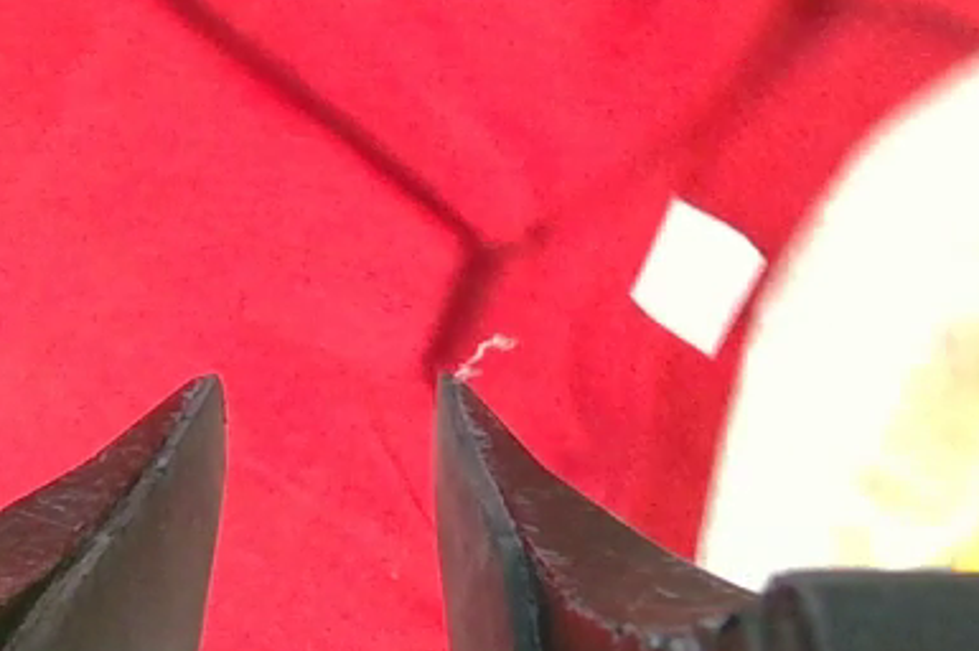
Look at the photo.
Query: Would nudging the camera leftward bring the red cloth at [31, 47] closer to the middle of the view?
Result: yes
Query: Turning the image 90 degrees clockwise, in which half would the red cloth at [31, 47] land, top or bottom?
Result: top
